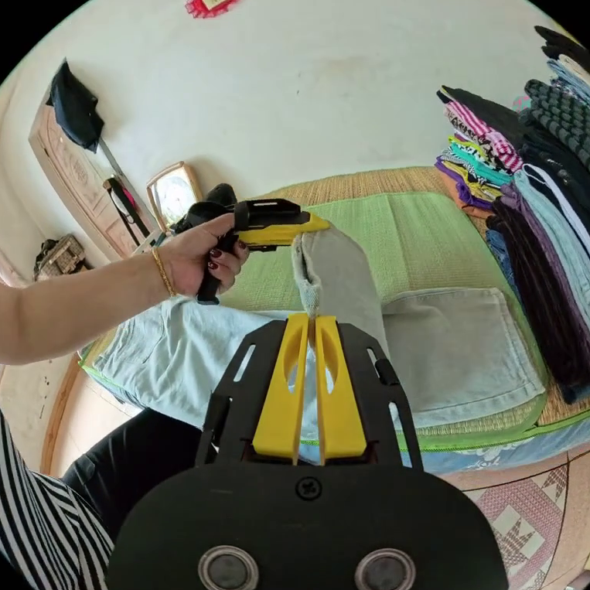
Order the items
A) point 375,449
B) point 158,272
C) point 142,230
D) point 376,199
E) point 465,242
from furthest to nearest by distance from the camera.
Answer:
point 142,230 → point 376,199 → point 465,242 → point 158,272 → point 375,449

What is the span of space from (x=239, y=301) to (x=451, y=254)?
17.91 inches

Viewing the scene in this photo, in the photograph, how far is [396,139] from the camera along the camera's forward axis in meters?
0.653

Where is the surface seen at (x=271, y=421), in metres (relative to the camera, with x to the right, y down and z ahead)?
(-0.008, 0.040, 0.063)

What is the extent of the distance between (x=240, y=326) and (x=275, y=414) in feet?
1.156

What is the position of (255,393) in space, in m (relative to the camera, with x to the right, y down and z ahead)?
(-0.014, 0.035, 0.071)

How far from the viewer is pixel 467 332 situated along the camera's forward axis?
248mm

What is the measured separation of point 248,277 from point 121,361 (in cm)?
41.0

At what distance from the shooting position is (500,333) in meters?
0.225

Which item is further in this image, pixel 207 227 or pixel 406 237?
pixel 406 237

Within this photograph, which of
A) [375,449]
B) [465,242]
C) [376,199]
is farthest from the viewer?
[376,199]

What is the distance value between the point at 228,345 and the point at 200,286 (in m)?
0.171

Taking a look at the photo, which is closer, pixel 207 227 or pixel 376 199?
pixel 207 227

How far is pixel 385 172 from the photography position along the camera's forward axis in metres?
0.731

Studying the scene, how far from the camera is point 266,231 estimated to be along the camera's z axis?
0.237m

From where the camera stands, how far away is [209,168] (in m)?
0.876

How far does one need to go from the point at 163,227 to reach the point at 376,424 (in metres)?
1.313

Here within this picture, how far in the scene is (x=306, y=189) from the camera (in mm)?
795

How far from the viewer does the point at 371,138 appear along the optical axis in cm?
67.7

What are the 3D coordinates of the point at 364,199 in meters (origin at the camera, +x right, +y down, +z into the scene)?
(0.204, -0.288, 0.606)

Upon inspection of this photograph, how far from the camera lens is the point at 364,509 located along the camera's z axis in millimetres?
33

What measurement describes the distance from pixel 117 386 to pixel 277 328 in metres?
0.573

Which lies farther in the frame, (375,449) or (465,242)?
(465,242)
